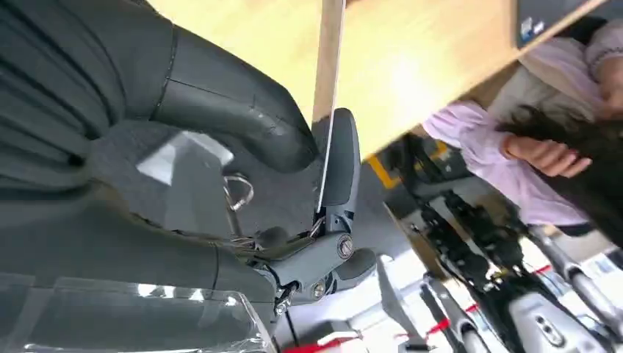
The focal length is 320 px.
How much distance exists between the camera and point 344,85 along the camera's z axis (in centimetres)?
46.9

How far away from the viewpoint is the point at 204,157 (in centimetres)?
137.1

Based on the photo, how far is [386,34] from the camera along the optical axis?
0.43 meters

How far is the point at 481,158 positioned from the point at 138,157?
4.162ft

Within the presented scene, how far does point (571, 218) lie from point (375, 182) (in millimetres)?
1534

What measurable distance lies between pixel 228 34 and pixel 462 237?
70.83 inches

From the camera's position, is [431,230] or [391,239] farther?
[391,239]

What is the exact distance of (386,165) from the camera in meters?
2.12

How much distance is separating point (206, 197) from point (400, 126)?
2.870ft

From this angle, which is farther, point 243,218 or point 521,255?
point 243,218

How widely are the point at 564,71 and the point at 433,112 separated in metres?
0.34

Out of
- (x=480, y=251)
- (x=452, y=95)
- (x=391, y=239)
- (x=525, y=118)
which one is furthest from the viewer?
(x=391, y=239)

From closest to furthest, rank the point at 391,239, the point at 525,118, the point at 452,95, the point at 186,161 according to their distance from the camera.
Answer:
the point at 452,95
the point at 525,118
the point at 186,161
the point at 391,239

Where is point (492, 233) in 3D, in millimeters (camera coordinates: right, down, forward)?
(962, 292, 1682)

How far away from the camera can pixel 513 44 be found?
54.5 centimetres

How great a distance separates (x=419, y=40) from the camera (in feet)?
1.51

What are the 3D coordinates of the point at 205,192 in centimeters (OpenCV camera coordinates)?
(-41.7, 5.3, 124.1)

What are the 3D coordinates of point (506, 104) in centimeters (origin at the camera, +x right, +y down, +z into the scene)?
(48.3, -18.4, 78.3)

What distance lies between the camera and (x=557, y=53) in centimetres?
68.6

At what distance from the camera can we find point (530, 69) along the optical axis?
2.375 feet

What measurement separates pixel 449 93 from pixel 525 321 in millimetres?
1325

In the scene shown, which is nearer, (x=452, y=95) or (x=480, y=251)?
(x=452, y=95)

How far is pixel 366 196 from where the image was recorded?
2.37 meters
